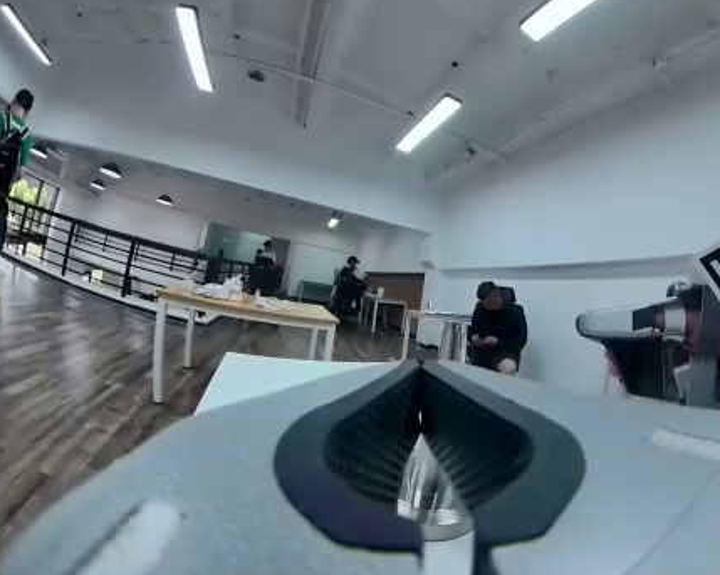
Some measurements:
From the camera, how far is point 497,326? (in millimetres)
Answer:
Maybe 2062 millimetres.
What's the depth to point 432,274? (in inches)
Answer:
I'd say 181.9 inches.
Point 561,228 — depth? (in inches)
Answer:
Its depth is about 84.6 inches.
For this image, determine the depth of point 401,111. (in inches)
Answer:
I'd estimate 99.3 inches.
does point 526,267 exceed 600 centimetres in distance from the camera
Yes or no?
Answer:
No
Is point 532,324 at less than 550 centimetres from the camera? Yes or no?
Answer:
Yes
